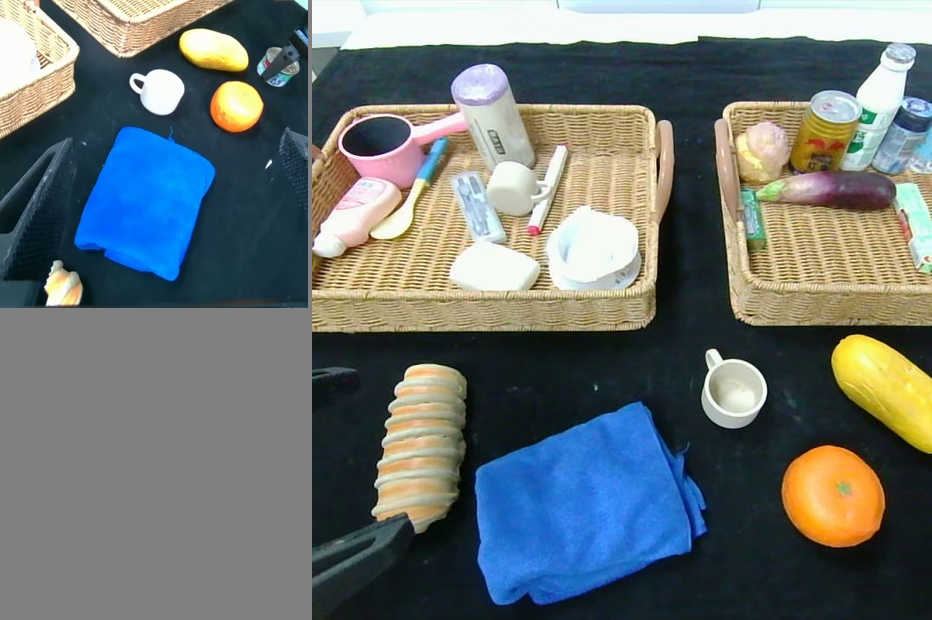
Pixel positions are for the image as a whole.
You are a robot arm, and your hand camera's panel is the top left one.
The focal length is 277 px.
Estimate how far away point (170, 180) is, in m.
0.308
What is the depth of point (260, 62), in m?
0.508
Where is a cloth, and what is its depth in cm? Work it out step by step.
Location: (147, 203)
Edge pixels: (122, 264), (170, 139)
Size in pixels = sqrt((170 - 122)**2 + (264 - 139)**2) = 134 px
True size ~ 15.0 cm
Depth = focal length * true size / size in pixels = 277 * 15.0 / 134 = 31.0 cm
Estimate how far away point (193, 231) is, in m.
0.320
